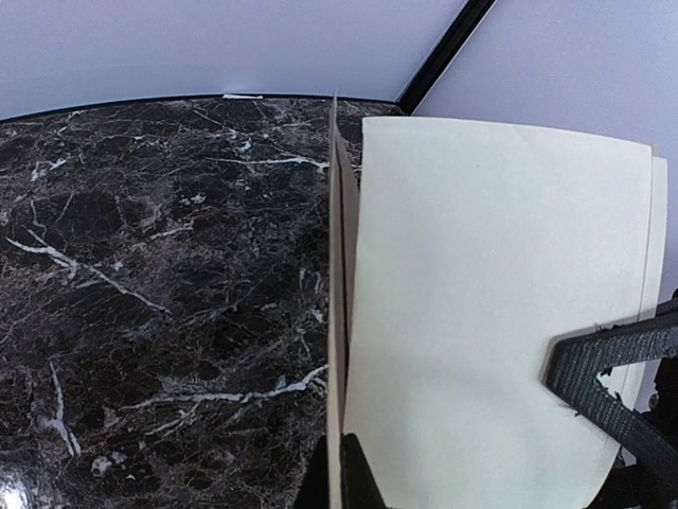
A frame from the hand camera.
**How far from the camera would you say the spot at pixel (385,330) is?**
10.2 cm

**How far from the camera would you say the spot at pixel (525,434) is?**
9.2 cm

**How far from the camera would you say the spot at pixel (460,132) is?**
9.3 cm

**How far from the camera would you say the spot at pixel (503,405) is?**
9.5 cm

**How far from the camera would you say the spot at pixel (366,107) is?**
60.2 cm

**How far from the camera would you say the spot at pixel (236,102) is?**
45.8 cm

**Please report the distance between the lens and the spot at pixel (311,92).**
57.7 cm

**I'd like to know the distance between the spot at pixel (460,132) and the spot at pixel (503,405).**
8.1 cm

